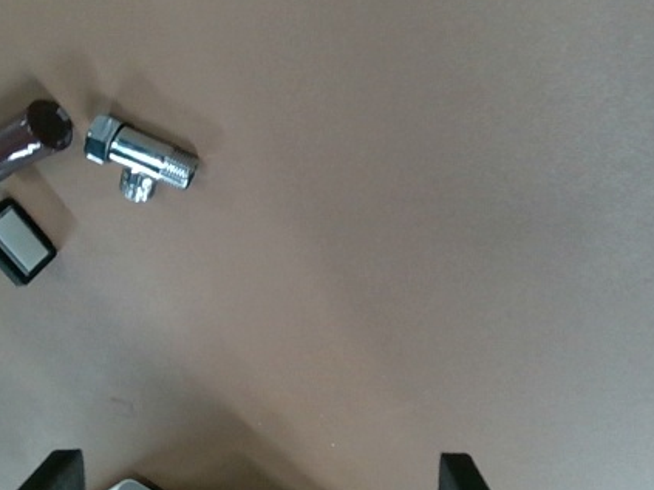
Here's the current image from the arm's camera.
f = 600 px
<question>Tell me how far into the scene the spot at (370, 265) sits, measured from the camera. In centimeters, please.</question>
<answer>Close to 34.8 centimeters.</answer>
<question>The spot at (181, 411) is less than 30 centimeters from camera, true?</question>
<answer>No</answer>
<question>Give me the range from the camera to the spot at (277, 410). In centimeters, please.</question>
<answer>Around 45.3 centimeters.</answer>
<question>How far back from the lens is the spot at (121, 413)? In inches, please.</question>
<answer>About 20.1 inches.</answer>
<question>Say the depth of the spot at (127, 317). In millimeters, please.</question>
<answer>Somewhere near 428 millimeters.</answer>
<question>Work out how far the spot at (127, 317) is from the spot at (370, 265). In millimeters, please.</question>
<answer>About 192 millimeters apart.</answer>
